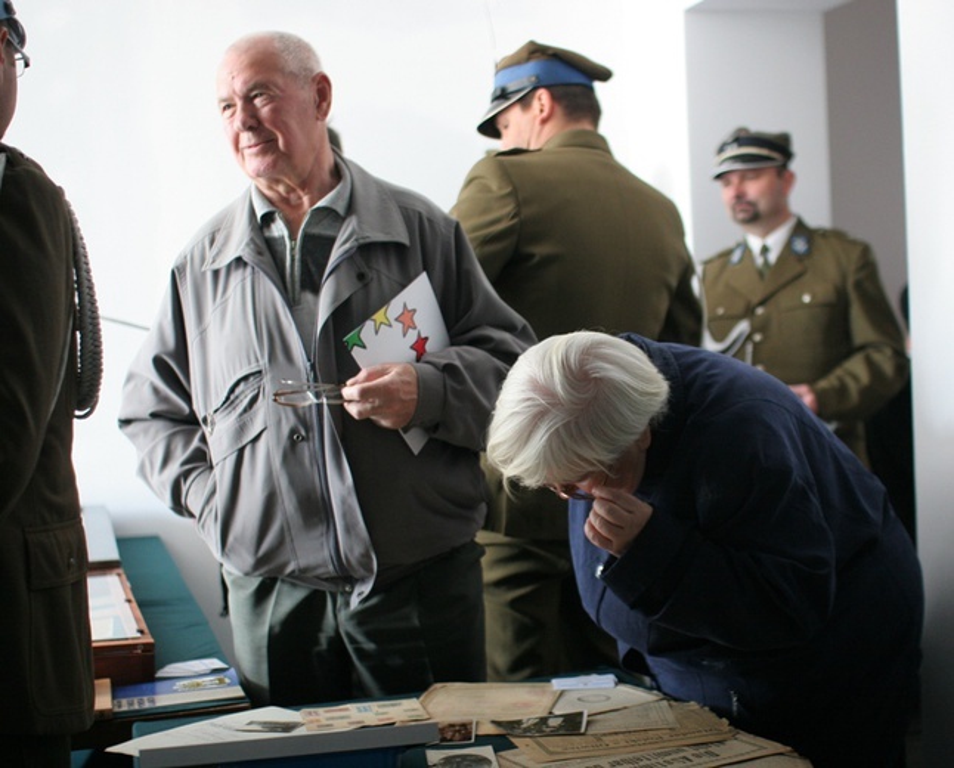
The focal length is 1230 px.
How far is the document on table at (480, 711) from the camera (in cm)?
198.2
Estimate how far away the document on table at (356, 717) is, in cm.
188.1
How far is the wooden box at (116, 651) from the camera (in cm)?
236.3
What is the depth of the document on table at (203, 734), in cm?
177.7
